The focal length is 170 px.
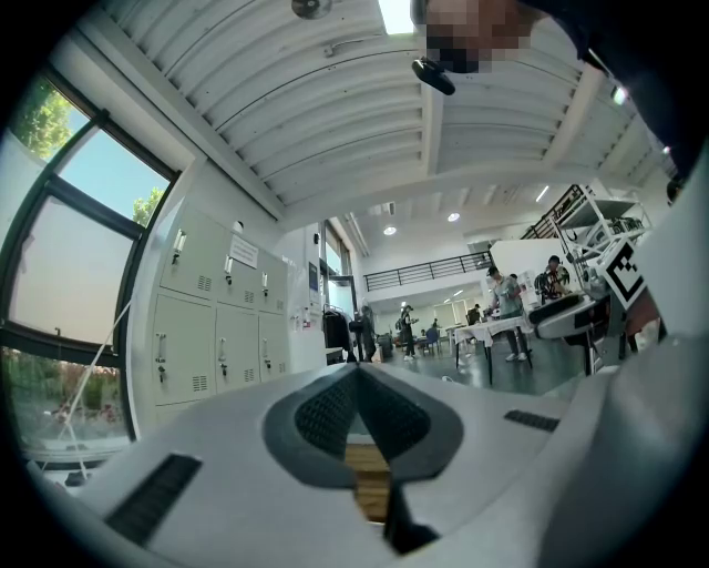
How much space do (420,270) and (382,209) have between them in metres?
2.54

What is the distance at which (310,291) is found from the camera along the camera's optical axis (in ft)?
8.33

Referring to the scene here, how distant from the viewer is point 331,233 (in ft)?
17.39

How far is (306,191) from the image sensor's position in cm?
184.8

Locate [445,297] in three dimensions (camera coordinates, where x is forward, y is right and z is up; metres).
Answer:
(5.382, 3.127, -0.548)

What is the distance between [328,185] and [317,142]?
551mm

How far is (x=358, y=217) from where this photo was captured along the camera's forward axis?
5.62 metres

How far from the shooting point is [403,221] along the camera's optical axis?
5.94m

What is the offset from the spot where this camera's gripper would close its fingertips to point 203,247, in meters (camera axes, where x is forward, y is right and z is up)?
(0.524, -0.736, 0.217)

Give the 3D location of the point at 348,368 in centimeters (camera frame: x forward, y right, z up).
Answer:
(9.9, -0.4, -5.5)

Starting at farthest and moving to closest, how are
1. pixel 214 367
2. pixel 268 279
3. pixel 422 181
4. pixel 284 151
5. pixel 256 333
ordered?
pixel 422 181, pixel 284 151, pixel 268 279, pixel 256 333, pixel 214 367

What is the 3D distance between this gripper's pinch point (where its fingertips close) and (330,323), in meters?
2.78

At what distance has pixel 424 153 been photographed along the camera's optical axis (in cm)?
138.7

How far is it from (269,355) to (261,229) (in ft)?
4.53

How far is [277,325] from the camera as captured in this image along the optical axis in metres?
1.07

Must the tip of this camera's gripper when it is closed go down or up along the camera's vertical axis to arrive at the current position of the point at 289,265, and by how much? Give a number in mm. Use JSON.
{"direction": "up", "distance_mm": 205}

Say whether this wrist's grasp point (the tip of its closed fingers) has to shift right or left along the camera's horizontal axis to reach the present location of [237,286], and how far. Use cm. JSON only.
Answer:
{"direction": "left", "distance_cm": 65.6}

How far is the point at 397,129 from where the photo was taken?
121.2cm

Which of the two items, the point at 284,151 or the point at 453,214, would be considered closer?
the point at 284,151

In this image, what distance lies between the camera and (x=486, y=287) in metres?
5.07

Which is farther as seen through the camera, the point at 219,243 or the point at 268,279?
the point at 268,279

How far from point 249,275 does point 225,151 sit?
1.27 metres

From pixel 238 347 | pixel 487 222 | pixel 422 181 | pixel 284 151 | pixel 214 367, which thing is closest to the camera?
pixel 214 367

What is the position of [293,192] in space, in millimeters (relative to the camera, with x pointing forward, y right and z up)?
(1833, -759, 1091)

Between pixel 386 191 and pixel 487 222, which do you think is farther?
pixel 487 222

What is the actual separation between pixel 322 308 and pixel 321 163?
7.083 feet

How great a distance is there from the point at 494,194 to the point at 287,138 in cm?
714.5
